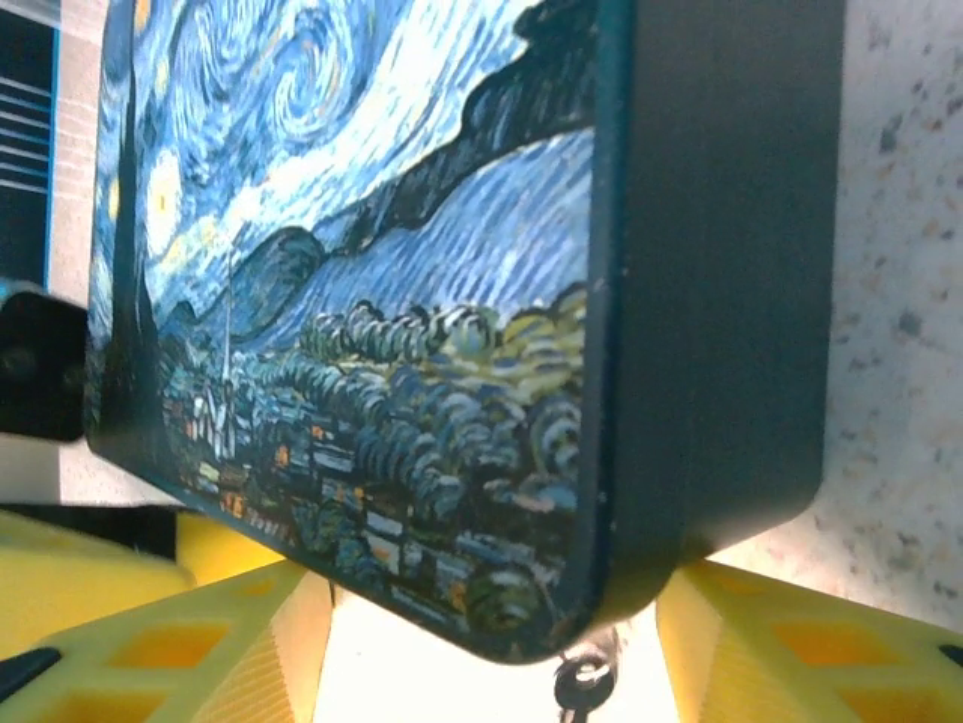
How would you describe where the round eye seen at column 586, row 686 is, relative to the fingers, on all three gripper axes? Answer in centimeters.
2.2 cm right; 5.1 cm down; 1.9 cm forward.
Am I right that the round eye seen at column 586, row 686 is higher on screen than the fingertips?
No.
